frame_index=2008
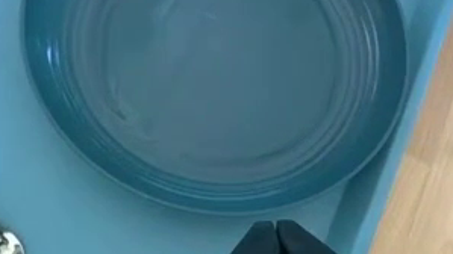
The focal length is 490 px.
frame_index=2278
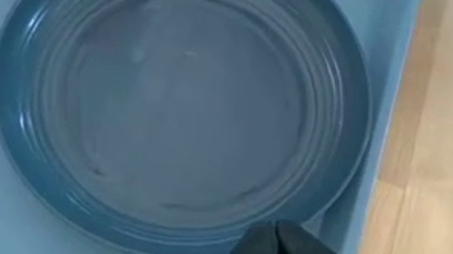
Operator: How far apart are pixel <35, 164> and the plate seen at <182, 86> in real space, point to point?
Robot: 11.2 centimeters.
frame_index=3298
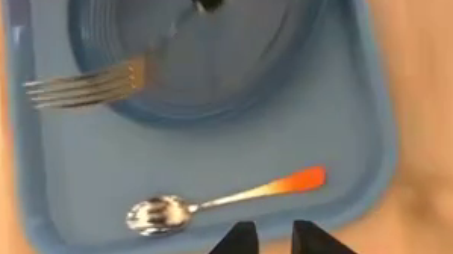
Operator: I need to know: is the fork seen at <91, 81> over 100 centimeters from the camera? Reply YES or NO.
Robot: NO.
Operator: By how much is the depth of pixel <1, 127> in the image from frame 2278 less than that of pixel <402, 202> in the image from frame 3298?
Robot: 7.2 centimeters.
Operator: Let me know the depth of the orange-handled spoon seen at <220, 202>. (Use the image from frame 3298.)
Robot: 40.6 centimeters.
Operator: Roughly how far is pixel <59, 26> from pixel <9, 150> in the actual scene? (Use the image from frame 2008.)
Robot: 8.5 centimeters.
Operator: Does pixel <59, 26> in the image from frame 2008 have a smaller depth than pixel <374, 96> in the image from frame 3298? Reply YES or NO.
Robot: YES.
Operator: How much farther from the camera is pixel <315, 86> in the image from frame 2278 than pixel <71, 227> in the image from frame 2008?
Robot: 7.0 centimeters.
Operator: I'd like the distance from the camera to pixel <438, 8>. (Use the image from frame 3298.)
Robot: 37.9 centimeters.
